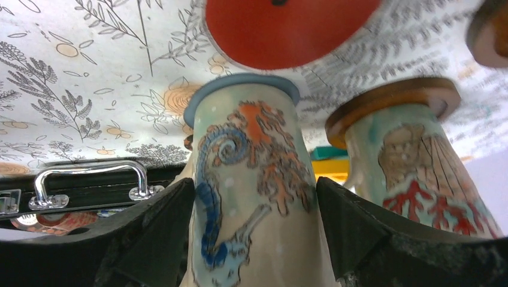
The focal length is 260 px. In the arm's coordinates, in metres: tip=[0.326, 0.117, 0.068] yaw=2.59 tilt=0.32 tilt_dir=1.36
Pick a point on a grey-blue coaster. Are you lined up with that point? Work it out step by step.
Grey-blue coaster: pixel (245, 78)
Where the gripper would land: (244, 86)
Error right in the image ≈ 0.002 m
Error up in the image ≈ 0.010 m
Image right, in the arm's axes = (cos(yaw), sin(yaw)) = (cos(2.59), sin(2.59)) = (-0.852, 0.524)
Image up, in the arm's axes = (-sin(yaw), cos(yaw)) = (-0.524, -0.852)
Move = error right × image right + error up × image up = 0.002 × (-0.852, 0.524) + 0.010 × (-0.524, -0.852) = (-0.007, -0.007) m
Goal = tip + move = (0.326, 0.117) + (-0.007, -0.007) = (0.319, 0.110) m
Length of the move = √((-0.007)² + (-0.007)²) = 0.010 m
Lined up (within 0.02 m)? 0.010 < 0.02, so yes
